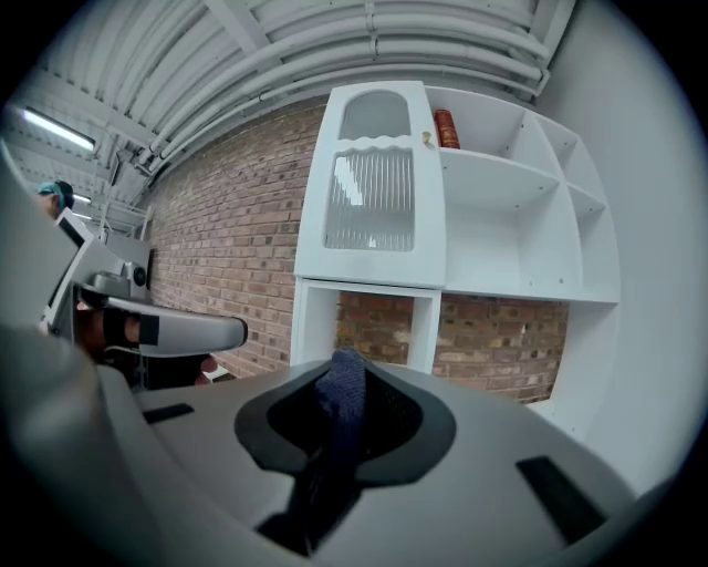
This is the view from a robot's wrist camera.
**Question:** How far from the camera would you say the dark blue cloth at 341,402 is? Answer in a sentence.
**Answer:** It's about 0.067 meters away.

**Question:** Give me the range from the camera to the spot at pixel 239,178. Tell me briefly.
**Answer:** Roughly 0.844 meters.

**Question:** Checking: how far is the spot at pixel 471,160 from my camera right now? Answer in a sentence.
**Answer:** That's 0.299 meters.

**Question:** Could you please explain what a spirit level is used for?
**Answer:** A spirit level is used to check whether a surface is perfectly horizontal or vertical.

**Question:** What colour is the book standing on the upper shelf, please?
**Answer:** Reddish brown

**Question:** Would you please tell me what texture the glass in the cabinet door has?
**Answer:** Vertical ribs, or fluting

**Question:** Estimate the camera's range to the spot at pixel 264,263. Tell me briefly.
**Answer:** About 0.737 meters.

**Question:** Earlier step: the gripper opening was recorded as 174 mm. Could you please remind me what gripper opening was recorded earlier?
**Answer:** 174 mm

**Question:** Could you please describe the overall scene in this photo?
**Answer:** A wide fisheye view shows a white cabinet and shelving unit against a wall, with white pipes running along the ceiling above. In the foreground is a pale gripper with a dark piece of fabric at its centre, and other equipment and part of a person are visible on the left.

